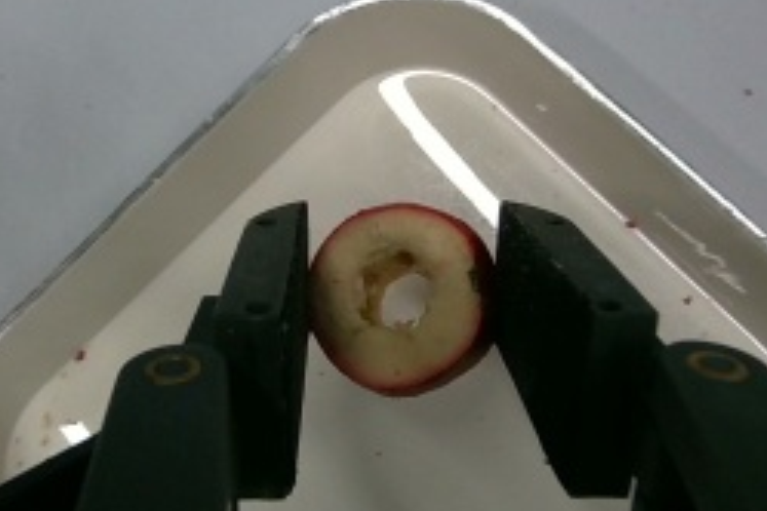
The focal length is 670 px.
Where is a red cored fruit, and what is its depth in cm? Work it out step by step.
Position in the image: (405, 330)
Opposite edges: (401, 204), (401, 395)
Size in the image = 395 - 204 = 191 px
Physical size ≈ 2.6 cm
Distance from the camera = focal length · physical size / size in the image = 670 · 2.6 / 191 = 9.1 cm
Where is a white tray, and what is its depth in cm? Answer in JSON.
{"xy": [414, 103], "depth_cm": 13.5}
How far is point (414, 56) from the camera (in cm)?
13.3
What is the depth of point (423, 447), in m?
0.122
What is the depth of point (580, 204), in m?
0.124
